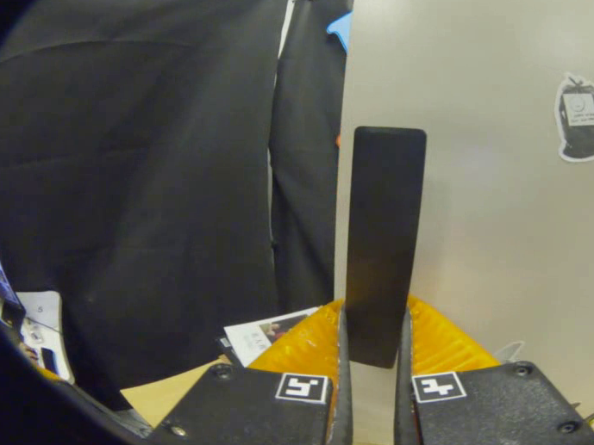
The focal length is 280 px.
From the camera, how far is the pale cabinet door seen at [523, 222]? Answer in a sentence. The estimated depth of the pale cabinet door seen at [523, 222] from the camera is 11.6 cm.
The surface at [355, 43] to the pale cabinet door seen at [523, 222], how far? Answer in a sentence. The estimated distance from the pale cabinet door seen at [523, 222] to the surface at [355, 43] is 17.3 cm.
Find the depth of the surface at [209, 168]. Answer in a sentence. Along the camera's viewing axis, the surface at [209, 168] is 84.2 cm out.
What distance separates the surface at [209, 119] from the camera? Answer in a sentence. Along the camera's viewing axis, the surface at [209, 119] is 82.9 cm out.
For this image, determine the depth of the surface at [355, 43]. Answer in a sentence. The surface at [355, 43] lies at roughly 15.0 cm from the camera.
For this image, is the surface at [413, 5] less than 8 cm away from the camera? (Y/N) N
